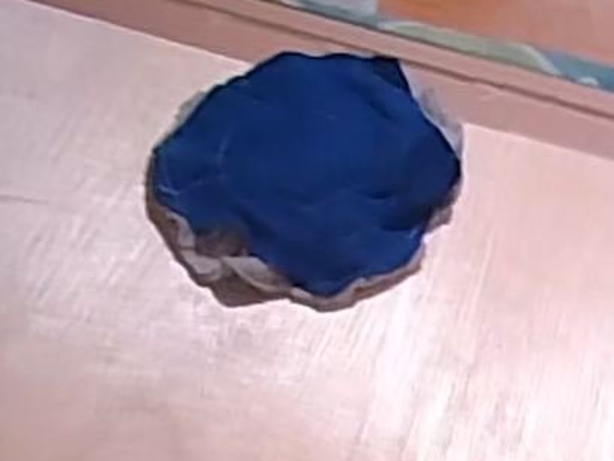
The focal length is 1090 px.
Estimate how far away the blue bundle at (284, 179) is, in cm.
55.7
